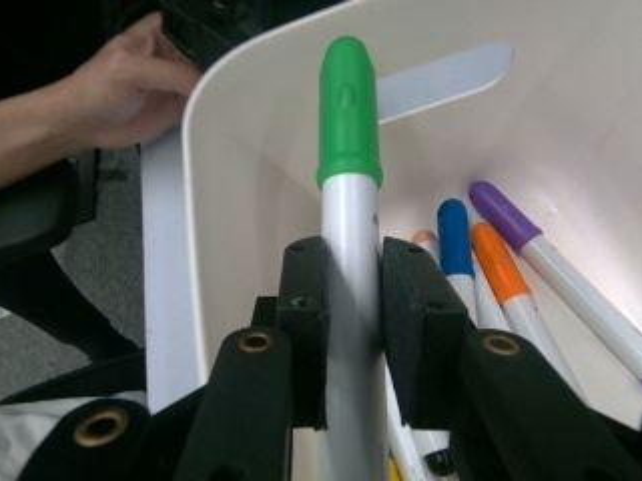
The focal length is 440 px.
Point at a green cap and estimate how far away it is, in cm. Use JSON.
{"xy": [346, 169], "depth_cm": 11.6}
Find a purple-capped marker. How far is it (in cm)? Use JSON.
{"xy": [574, 295], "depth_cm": 22.3}
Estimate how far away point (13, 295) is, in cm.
39.8
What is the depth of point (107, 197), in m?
1.277
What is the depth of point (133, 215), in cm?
122.5
